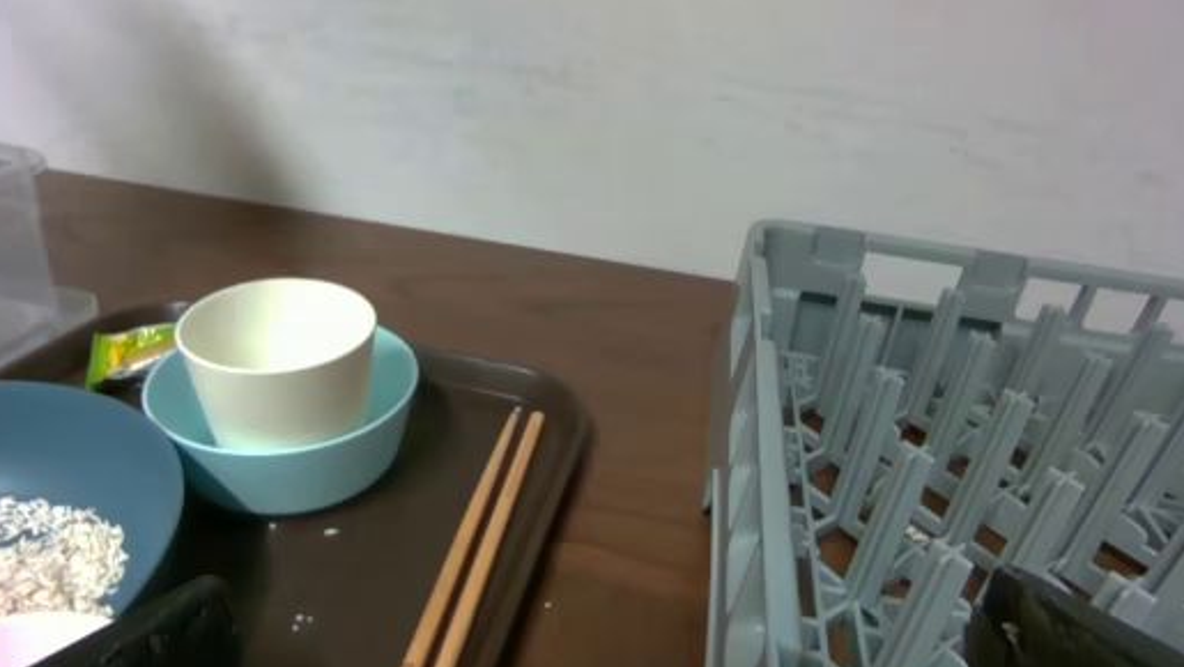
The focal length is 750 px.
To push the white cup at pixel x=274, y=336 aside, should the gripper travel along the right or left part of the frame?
left

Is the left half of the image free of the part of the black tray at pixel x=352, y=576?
no

